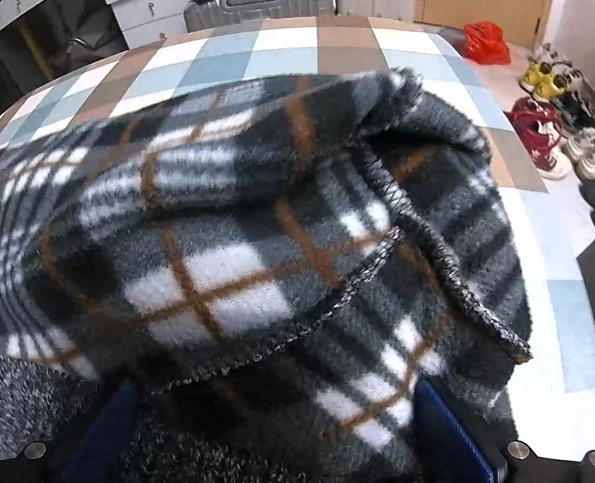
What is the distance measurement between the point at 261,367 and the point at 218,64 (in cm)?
29.9

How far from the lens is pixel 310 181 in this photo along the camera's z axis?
92 millimetres

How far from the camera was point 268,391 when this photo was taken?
8.8 cm

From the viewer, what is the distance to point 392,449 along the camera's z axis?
0.287 ft

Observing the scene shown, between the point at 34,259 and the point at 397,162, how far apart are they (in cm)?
12.2

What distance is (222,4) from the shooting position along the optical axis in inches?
29.34

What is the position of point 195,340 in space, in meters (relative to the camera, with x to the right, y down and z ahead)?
(-0.028, 0.027, 0.086)

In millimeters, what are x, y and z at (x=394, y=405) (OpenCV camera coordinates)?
(31, 50, 90)

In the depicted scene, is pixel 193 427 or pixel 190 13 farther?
pixel 190 13

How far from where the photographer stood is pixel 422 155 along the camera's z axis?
103 mm

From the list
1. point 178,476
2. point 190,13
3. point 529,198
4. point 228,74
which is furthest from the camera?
point 190,13

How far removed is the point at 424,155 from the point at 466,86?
0.213 m

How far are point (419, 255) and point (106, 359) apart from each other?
10.7 cm

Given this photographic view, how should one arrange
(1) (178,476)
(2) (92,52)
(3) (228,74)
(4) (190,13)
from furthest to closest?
(2) (92,52)
(4) (190,13)
(3) (228,74)
(1) (178,476)

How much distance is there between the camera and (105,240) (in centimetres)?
8.2

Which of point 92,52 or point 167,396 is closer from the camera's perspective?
point 167,396

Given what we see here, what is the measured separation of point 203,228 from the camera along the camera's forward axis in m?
0.084

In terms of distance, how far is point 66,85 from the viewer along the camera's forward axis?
1.076 ft

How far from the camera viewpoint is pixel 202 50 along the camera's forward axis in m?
0.313

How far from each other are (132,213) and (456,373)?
11.3 cm

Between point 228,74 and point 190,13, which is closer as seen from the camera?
point 228,74

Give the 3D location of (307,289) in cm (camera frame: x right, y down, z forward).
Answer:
(0.3, 1.2, 8.5)
